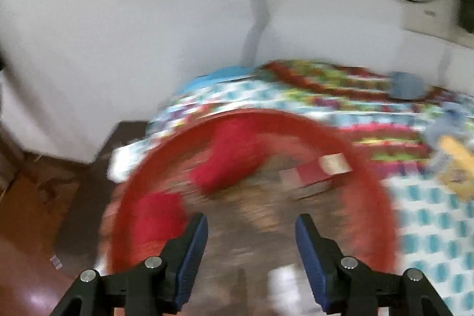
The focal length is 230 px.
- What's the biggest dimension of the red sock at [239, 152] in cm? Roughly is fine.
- 9 cm
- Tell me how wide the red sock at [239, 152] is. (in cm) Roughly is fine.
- 6 cm
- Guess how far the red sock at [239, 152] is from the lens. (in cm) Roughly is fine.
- 26 cm
